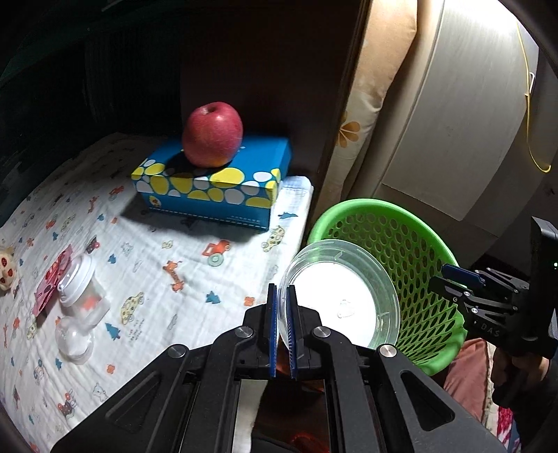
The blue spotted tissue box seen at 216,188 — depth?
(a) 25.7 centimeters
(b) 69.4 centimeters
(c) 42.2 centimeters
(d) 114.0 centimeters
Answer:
(a)
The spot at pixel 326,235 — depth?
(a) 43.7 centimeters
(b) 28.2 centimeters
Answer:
(b)
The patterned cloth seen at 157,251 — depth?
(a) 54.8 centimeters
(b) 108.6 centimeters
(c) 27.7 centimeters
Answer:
(c)
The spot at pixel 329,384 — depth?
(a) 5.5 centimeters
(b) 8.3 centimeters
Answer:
(a)
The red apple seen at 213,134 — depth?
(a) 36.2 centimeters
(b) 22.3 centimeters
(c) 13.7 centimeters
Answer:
(b)
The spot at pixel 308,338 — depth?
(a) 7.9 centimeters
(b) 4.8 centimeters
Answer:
(a)
